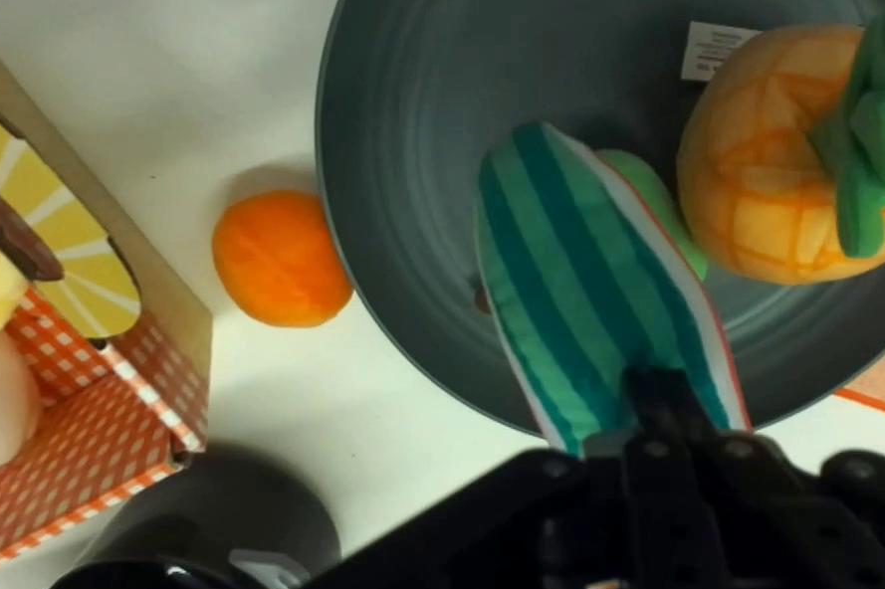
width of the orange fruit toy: 4.6 centimetres.
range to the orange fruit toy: 27.8 centimetres.
